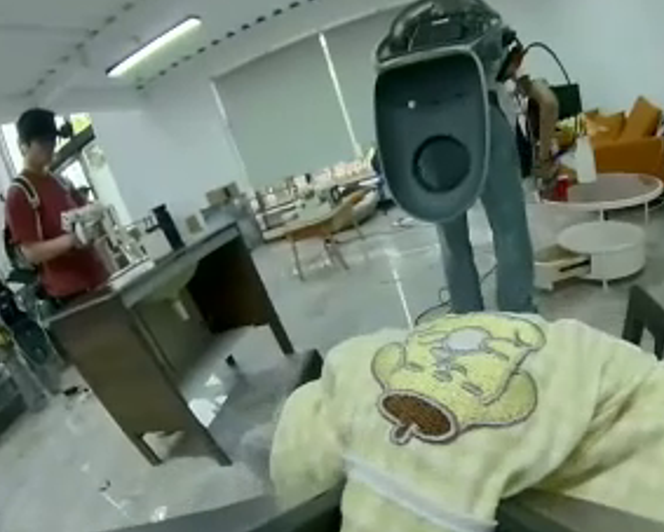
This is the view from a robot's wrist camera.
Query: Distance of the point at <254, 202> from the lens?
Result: 5.15 m
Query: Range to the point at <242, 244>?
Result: 1.71 m
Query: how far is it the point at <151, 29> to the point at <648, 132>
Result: 4.60 m
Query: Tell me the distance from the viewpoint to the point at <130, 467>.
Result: 1.45 m
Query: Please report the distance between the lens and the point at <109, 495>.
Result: 1.31 m
